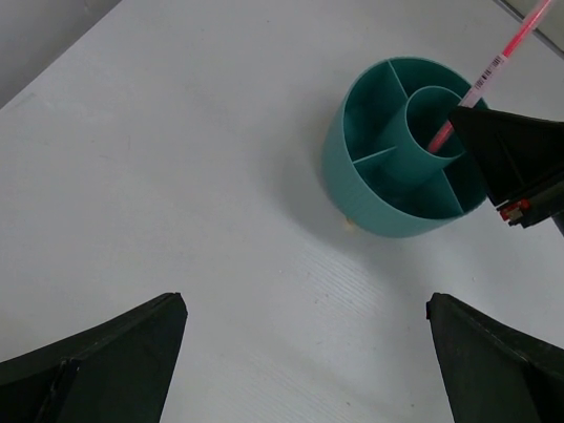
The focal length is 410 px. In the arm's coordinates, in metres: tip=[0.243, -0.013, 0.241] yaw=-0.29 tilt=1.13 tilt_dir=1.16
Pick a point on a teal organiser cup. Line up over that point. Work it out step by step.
Teal organiser cup: at (397, 189)
Spot straight below the gripper: (251, 333)
Gap right in the picture ≈ 0.127 m
Gap up in the picture ≈ 0.131 m
Picture right, in the arm's axes = (cos(yaw), sin(yaw)) = (cos(-0.29), sin(-0.29)) = (0.958, -0.286)
Picture up, in the arm's axes = (-sin(yaw), cos(yaw)) = (0.286, 0.958)
Move = gap right · picture right + gap up · picture up = 0.127 · (0.958, -0.286) + 0.131 · (0.286, 0.958) = (0.159, 0.089) m
Goal = tip + move = (0.243, -0.013) + (0.159, 0.089) = (0.402, 0.076) m
Distance to move = √(0.159² + 0.089²) = 0.182 m
Lined up before moving (within 0.02 m)? 0.182 ≥ 0.02, so no
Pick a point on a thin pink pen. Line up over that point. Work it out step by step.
Thin pink pen: at (472, 102)
Spot straight below the gripper: (251, 333)
Gap right in the picture ≈ 0.146 m
Gap up in the picture ≈ 0.165 m
Picture right, in the arm's axes = (cos(yaw), sin(yaw)) = (cos(-0.29), sin(-0.29)) = (0.958, -0.286)
Picture up, in the arm's axes = (-sin(yaw), cos(yaw)) = (0.286, 0.958)
Move = gap right · picture right + gap up · picture up = 0.146 · (0.958, -0.286) + 0.165 · (0.286, 0.958) = (0.187, 0.116) m
Goal = tip + move = (0.243, -0.013) + (0.187, 0.116) = (0.430, 0.103) m
Distance to move = √(0.187² + 0.116²) = 0.220 m
Lined up before moving (within 0.02 m)? 0.220 ≥ 0.02, so no
